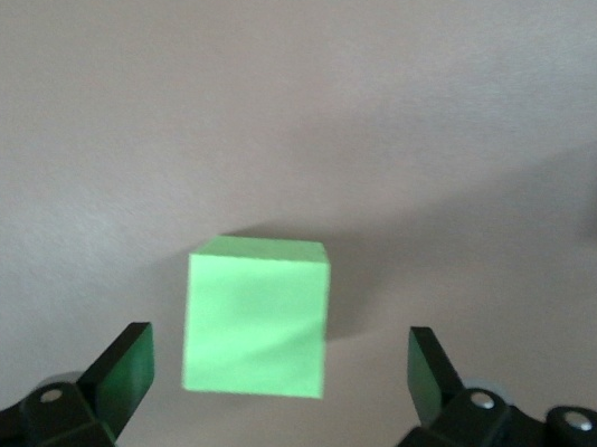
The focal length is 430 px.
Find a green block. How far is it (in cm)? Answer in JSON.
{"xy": [256, 305], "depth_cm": 18.7}
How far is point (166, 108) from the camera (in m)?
0.243
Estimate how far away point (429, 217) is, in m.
0.250
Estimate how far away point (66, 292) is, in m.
0.242
